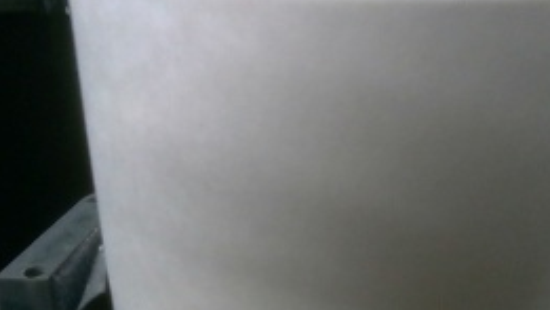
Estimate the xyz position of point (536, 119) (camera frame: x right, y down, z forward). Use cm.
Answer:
(2.3, -0.3, 4.1)

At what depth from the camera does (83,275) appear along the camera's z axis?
2.84 inches

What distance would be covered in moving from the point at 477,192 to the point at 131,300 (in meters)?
0.045

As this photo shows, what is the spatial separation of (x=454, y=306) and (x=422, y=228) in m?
0.011

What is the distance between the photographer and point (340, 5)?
3.7 cm

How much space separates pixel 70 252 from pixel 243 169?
0.140ft

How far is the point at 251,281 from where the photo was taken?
0.048 m

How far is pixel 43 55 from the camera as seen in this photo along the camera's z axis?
1.357 m

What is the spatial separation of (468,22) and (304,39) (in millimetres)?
13

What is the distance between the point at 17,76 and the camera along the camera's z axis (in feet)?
4.236

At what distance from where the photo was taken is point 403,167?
0.135 feet

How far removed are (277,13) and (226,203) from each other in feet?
0.061

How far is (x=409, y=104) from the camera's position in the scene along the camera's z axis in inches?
1.53

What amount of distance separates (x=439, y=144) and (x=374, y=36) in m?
0.011

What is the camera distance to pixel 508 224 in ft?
0.146

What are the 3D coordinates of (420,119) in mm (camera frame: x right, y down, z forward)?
(12, -3, 39)

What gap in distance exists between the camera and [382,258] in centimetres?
4.5

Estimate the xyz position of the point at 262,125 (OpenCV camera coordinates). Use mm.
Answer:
(-1, -3, 41)
